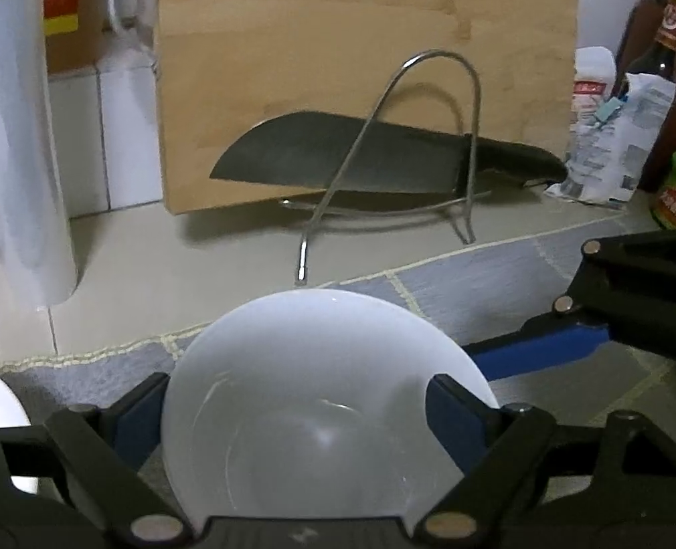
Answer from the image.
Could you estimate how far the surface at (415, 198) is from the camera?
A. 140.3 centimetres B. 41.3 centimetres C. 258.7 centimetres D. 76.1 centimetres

B

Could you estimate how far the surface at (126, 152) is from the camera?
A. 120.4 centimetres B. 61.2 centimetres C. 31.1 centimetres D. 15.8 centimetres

C

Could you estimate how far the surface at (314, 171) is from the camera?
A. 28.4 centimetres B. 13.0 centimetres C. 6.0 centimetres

A

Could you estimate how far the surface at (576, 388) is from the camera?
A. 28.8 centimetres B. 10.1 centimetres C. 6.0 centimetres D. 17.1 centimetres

A

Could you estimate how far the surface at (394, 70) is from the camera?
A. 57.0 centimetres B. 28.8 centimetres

B

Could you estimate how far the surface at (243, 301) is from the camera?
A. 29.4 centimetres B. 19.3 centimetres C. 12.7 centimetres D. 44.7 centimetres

A

